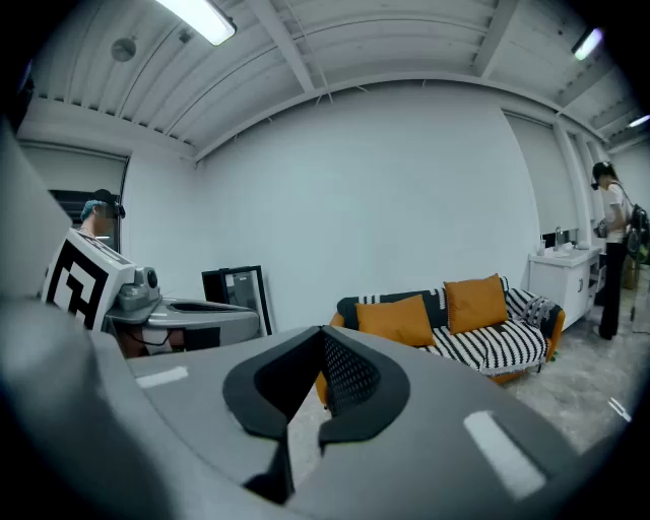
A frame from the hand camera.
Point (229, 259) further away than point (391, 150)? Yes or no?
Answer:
Yes.
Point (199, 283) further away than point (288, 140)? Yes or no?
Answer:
Yes.
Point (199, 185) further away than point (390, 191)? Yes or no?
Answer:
Yes.
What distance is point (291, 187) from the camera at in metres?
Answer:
Approx. 1.43 m.
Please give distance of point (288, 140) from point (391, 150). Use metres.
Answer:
Approx. 1.07 m.
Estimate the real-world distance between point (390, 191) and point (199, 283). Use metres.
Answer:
Approx. 2.69 m.
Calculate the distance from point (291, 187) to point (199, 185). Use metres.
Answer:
Approx. 1.72 m.
